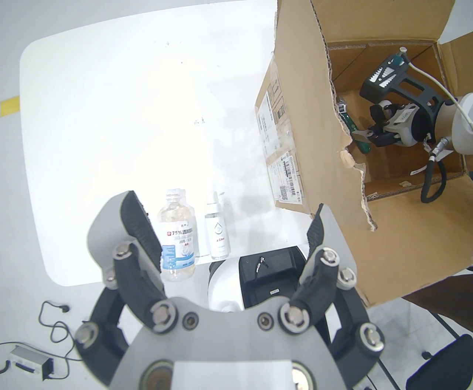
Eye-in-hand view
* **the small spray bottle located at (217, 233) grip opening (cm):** 4
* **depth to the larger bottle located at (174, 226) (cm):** 33
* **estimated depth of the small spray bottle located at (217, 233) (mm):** 359
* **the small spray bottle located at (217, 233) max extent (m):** 0.14
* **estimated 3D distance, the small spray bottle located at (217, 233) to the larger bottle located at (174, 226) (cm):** 9
